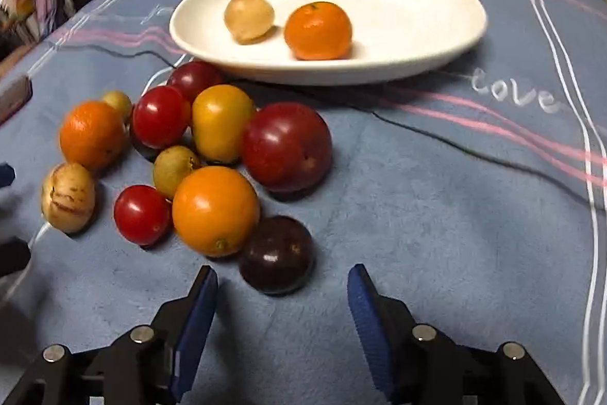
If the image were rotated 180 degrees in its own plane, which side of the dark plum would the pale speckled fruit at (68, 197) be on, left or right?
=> Right
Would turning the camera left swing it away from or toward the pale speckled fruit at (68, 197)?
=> Toward
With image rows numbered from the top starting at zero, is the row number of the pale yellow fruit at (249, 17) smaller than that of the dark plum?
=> Yes
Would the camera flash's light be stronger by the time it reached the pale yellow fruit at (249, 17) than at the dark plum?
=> No
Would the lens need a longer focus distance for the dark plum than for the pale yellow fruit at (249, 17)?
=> No
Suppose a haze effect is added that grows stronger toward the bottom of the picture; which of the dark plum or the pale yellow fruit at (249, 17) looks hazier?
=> The dark plum
